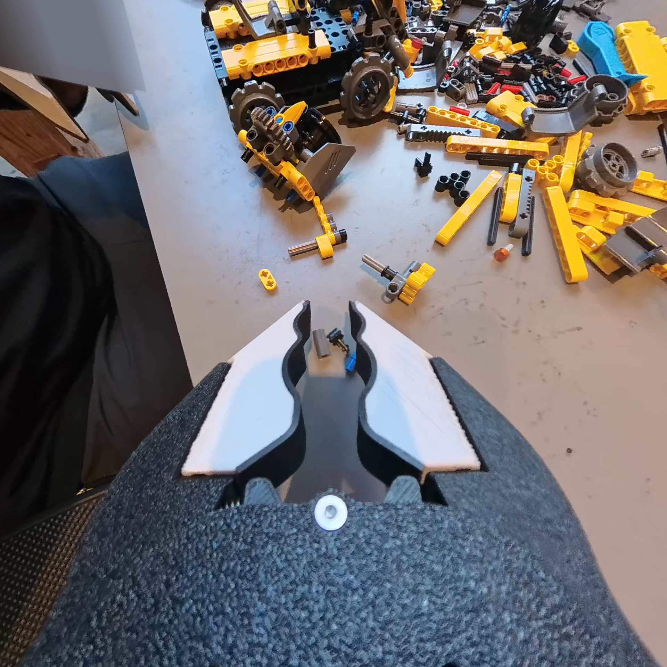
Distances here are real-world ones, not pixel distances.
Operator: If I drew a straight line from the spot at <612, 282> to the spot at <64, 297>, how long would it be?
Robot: roughly 41.3 cm
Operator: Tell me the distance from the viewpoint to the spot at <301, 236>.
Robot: roughly 18.9 cm
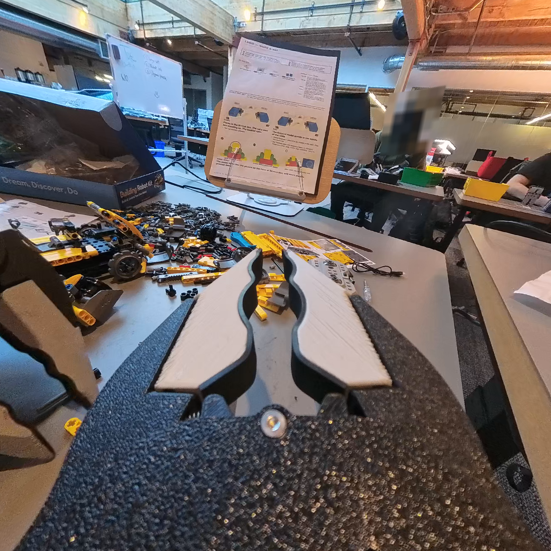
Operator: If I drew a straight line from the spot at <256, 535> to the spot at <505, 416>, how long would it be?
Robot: roughly 39.8 cm
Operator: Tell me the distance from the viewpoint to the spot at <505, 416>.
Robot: roughly 28.3 cm
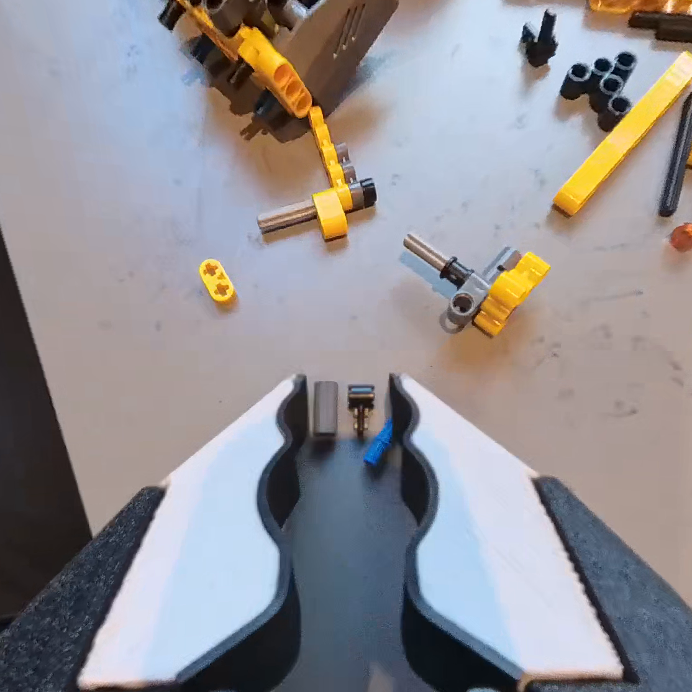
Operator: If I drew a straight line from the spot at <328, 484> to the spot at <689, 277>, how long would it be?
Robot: roughly 13.1 cm
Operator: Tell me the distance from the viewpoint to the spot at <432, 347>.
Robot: roughly 15.8 cm
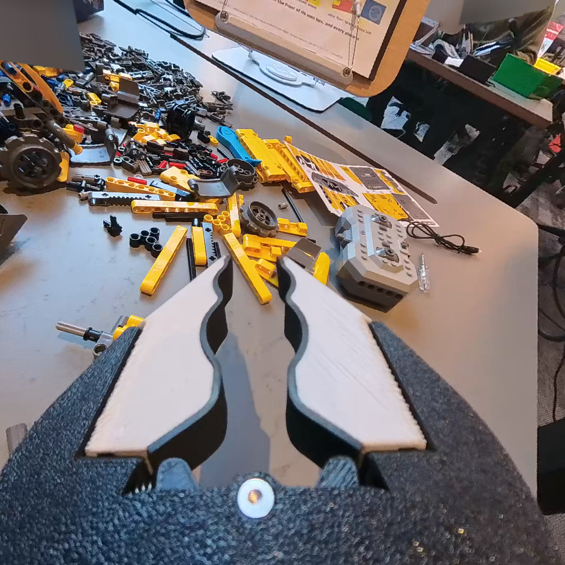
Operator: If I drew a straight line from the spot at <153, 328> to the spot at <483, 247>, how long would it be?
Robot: roughly 45.7 cm
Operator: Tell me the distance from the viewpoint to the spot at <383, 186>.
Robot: roughly 45.0 cm
